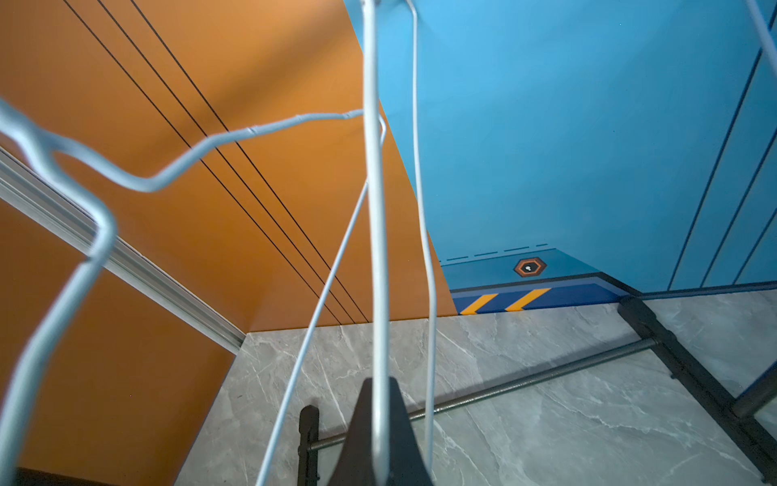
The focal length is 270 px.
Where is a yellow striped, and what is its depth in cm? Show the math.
Location: (516, 306)
Endpoints: (511, 311), (543, 288)
Span in pixels = √((543 − 511)² + (311 − 288)²) = 39 px
Physical span ≈ 7.1 cm
Depth = focal length × physical span / span in pixels = 270 × 7.1 / 39 = 49.2 cm
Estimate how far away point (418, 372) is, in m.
0.51
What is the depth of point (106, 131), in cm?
38.0
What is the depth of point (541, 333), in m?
0.47
